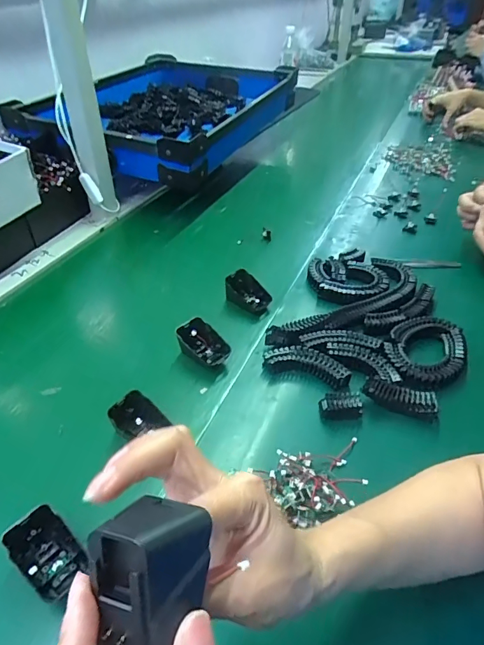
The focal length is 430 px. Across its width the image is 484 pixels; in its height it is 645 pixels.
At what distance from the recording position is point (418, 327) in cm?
57.4

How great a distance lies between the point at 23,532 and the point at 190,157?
0.674 metres

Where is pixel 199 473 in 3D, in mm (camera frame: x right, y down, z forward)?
(-22, 80, 228)

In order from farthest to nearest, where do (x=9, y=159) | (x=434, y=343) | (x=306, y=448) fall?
(x=9, y=159) > (x=434, y=343) > (x=306, y=448)

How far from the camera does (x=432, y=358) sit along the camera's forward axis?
0.583 metres

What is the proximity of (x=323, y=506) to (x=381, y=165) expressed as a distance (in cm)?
97.8

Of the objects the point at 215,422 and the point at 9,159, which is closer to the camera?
the point at 215,422

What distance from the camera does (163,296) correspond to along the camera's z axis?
0.954 metres

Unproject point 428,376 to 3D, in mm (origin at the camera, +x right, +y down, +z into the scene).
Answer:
(221, 64, 514)

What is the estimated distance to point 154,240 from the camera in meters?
0.915

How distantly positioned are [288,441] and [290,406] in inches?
1.87

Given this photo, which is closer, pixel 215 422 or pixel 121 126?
pixel 215 422

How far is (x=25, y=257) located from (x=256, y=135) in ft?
3.161

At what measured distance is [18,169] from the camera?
664 millimetres

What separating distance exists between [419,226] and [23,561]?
0.808 meters

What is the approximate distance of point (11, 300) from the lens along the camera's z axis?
0.665 m

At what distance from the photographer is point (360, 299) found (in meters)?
0.614

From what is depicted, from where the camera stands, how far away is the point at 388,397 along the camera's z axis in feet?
1.574

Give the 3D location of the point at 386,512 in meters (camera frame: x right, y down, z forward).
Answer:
(0.101, 0.133, 0.303)

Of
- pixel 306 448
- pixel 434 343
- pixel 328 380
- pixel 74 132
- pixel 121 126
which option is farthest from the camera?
pixel 121 126

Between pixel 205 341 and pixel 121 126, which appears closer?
pixel 205 341

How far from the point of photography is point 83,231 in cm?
85.7

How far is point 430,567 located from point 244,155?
1.512m
